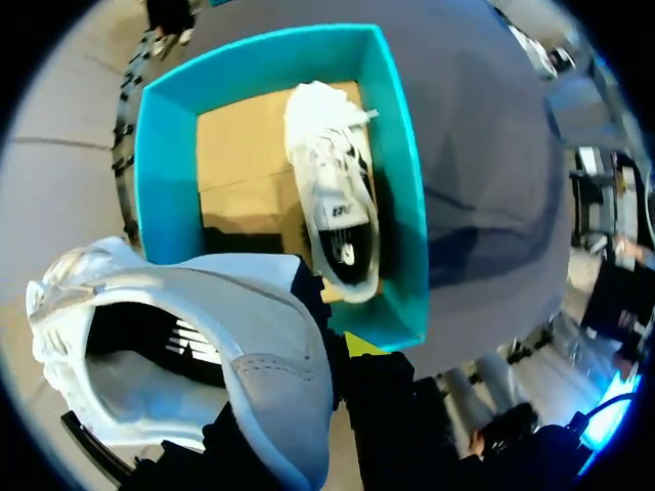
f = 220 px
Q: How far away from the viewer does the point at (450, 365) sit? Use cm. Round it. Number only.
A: 38
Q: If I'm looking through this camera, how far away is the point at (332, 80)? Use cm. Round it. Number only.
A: 26
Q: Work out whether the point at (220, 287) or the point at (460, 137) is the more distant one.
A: point at (460, 137)
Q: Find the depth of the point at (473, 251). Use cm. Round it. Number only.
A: 33
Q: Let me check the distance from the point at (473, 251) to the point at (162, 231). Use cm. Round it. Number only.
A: 49
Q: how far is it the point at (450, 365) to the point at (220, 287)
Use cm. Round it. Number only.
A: 51
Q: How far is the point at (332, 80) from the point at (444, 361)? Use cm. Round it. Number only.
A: 58
